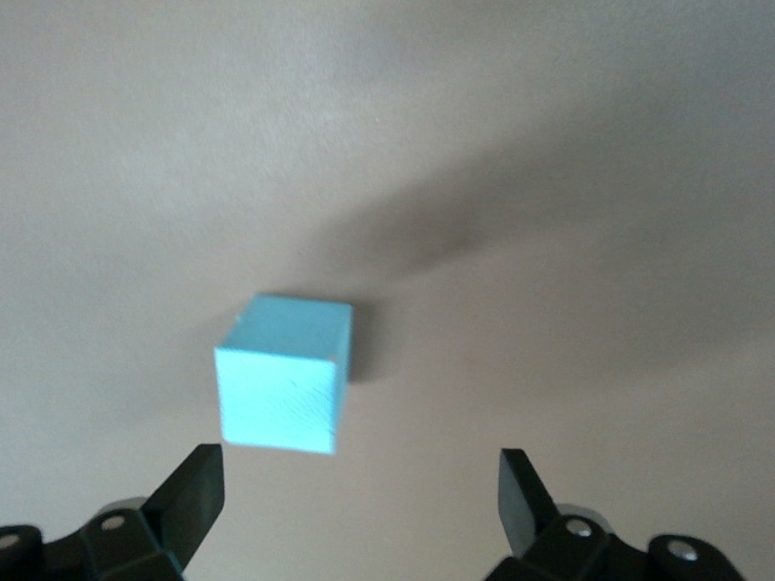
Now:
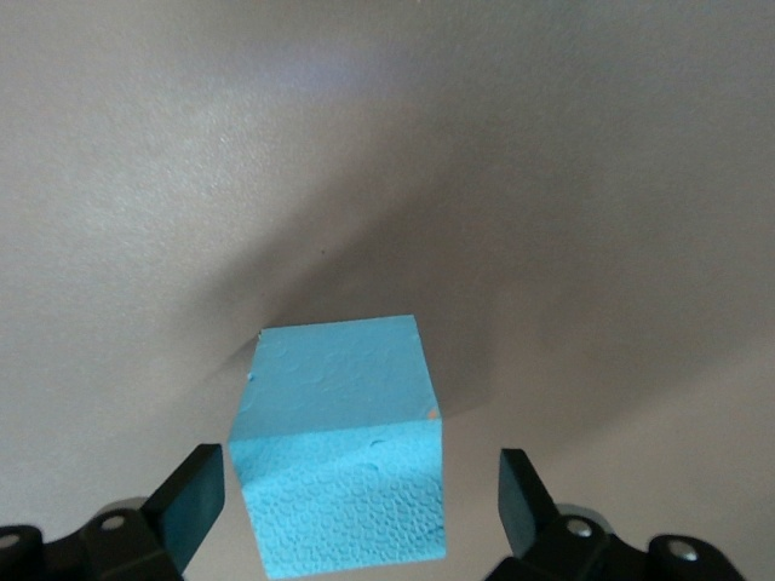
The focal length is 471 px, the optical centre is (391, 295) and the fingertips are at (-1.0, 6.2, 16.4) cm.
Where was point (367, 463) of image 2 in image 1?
[291, 380]
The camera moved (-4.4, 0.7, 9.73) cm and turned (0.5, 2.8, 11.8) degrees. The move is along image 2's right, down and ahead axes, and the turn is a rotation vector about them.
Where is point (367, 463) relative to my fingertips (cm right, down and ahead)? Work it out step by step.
Same point in image 1: (291, 380)
Lens distortion: small
With the camera's turn undone = (291, 380) rotated by (-0.5, -2.8, -11.8) degrees = (287, 406)
Disparity in x = 287 - 367 = -80 px
Pixels from centre = 287 - 391 = -104 px
Depth = (focal length * move right - pixels from centre * move ahead) / disparity = (471 * (-4.4) - (-104) * 9.73) / (-80) = (-2072.4 - (-1011.92)) / (-80) = -1060.48 / (-80) = 13.3 cm
Right of the camera = (x - centre x) * depth / focal length = (367 - 391) * 13.3 / 471 = -0.7 cm
Down from the camera = (y - centre y) * depth / focal length = (463 - 295) * 13.3 / 471 = 4.7 cm
Offset = (right, down, depth) - fingertips = (-0.7, 4.7, 13.3) - (-1.0, 6.2, 16.4) = (0.3, -1.5, -3.1) cm
Would the fingertips close on that exact spot? maybe
